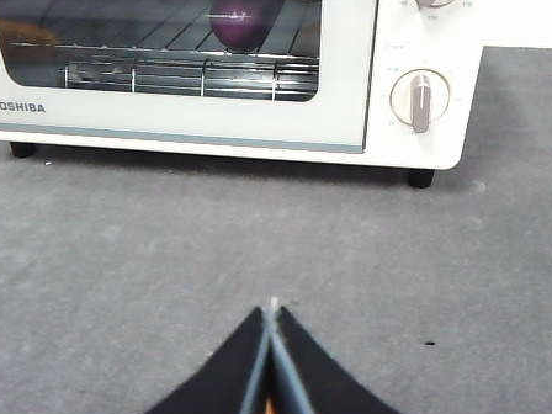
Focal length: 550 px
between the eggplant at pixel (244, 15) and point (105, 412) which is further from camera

The eggplant at pixel (244, 15)

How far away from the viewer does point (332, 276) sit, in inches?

12.9in

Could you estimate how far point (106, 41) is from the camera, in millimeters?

373mm

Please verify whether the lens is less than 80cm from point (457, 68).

Yep

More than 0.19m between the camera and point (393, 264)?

Yep

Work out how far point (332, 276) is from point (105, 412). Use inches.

5.7in

